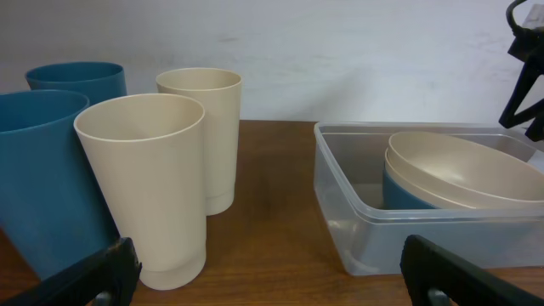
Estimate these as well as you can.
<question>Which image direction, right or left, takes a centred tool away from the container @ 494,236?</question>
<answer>left</answer>
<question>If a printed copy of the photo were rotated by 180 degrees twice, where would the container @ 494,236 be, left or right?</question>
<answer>right</answer>
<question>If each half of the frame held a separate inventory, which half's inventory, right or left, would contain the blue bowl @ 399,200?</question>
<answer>right</answer>
